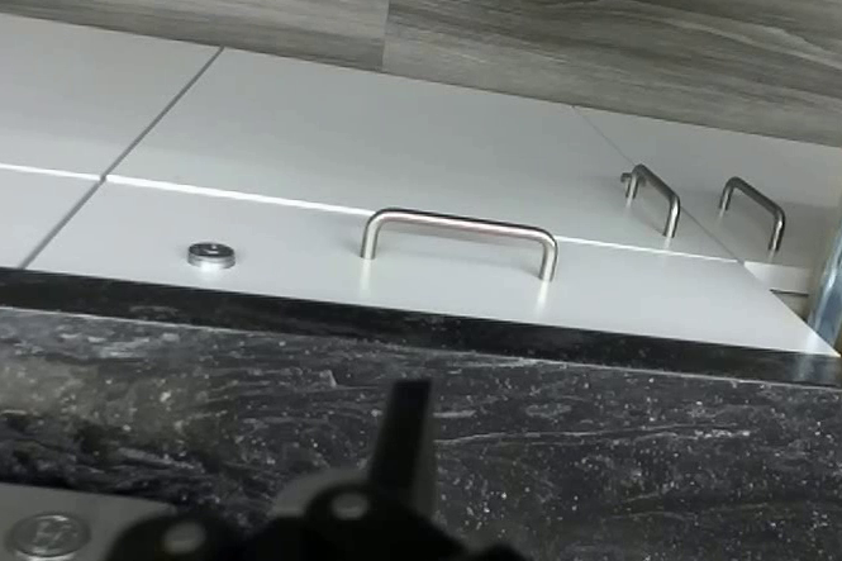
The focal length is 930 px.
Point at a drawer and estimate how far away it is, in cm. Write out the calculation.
Location: (626, 290)
Edge pixels: (66, 226), (784, 305)
Apparent size = √((784 - 66)² + (305 - 226)²) = 722 px
Physical size ≈ 41.2 cm
Distance from the camera = focal length · physical size / apparent size = 930 · 41.2 / 722 = 53.1 cm
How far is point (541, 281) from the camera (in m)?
0.536
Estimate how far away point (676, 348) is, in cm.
44.6
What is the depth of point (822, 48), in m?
1.288
